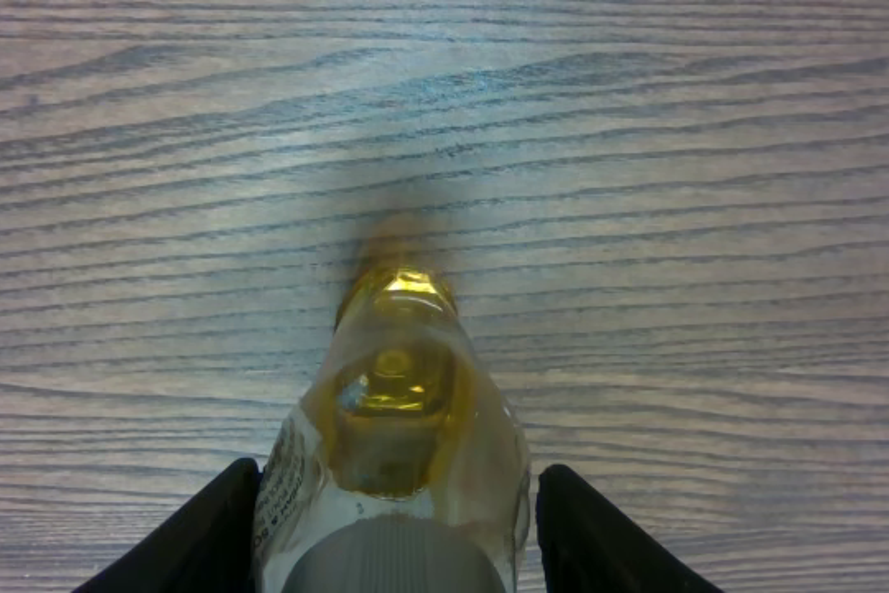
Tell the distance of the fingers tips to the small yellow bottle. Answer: 1.0 in
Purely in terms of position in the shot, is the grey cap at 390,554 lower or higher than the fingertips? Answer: Lower
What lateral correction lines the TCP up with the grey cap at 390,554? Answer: Left by 0.1 in
